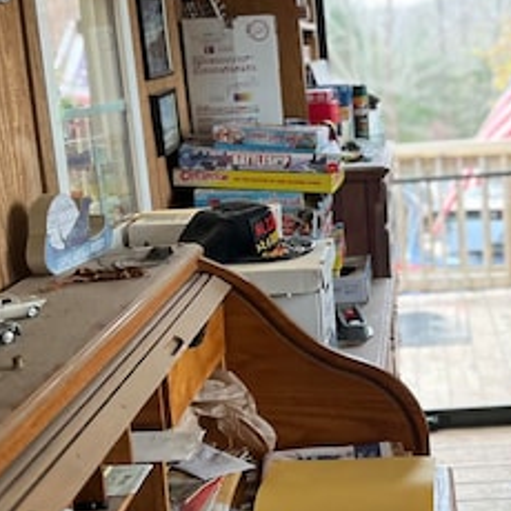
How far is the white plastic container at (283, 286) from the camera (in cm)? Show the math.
Opposite edges: (234, 265), (334, 345)
Physical span ≈ 27.0 cm
Span in the image = √((334 − 234)² + (345 − 265)²) = 128 px
Focal length ≈ 1020 px
Depth = focal length × physical span / span in the image = 1020 × 27.0 / 128 = 215.2 cm
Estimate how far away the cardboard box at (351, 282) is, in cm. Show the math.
Opposite edges: (355, 257), (355, 306)
Physical span ≈ 14.8 cm
Span in the image = 306 − 257 = 49 px
Depth = focal length × physical span / span in the image = 1020 × 14.8 / 49 = 308.1 cm
